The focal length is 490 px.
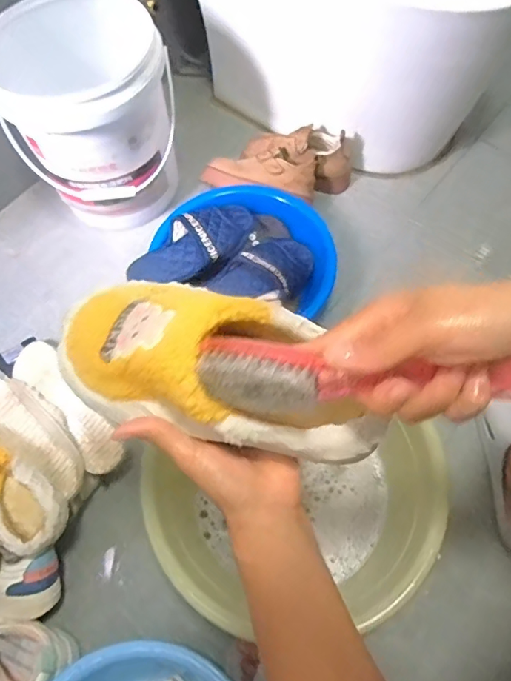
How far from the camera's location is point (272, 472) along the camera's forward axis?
1.153ft

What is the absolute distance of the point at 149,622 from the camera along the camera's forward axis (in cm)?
75.0

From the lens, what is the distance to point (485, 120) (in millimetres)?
1076

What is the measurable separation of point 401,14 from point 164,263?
0.569m

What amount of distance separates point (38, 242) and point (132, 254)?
219 mm

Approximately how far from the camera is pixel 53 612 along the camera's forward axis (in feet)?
2.432

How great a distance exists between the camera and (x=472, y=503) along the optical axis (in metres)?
0.772

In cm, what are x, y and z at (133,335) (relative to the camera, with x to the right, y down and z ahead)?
(-8.4, -0.4, 33.8)

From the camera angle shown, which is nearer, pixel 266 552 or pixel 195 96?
pixel 266 552

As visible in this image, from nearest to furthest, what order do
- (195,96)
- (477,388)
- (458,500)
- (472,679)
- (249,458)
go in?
(477,388)
(249,458)
(472,679)
(458,500)
(195,96)

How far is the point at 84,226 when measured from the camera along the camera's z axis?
102.0 cm

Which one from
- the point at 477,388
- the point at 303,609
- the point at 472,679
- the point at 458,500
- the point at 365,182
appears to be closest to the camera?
the point at 477,388

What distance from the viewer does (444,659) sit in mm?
687

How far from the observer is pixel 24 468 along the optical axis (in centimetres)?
66.0

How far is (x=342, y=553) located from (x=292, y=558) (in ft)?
1.524

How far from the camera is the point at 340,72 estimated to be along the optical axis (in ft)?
2.978

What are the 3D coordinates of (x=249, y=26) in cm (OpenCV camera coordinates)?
(-1.1, -62.5, 94.1)

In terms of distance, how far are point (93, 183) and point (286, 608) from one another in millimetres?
798

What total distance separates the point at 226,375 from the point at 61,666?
62.3 cm

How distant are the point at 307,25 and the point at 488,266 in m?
0.585

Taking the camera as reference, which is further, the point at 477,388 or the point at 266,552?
the point at 266,552

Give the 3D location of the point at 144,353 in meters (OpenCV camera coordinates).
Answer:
(-0.072, 0.008, 0.319)
